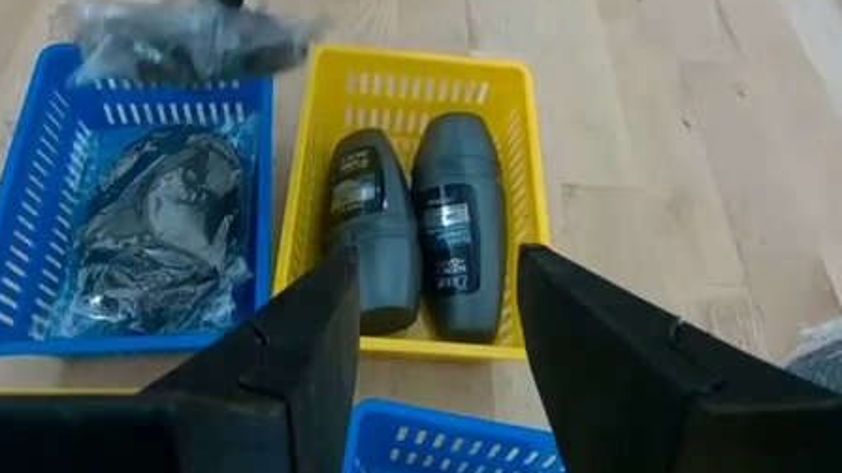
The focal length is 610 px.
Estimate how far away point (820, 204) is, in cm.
35.0
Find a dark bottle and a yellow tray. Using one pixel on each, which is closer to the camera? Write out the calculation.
Dark bottle: at (368, 221), depth ≈ 27.5 cm
Yellow tray: at (377, 87), depth ≈ 32.3 cm
Depths: 27.5 < 32.3
Closer: dark bottle
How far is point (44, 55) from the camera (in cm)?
29.4
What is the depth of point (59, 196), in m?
0.293
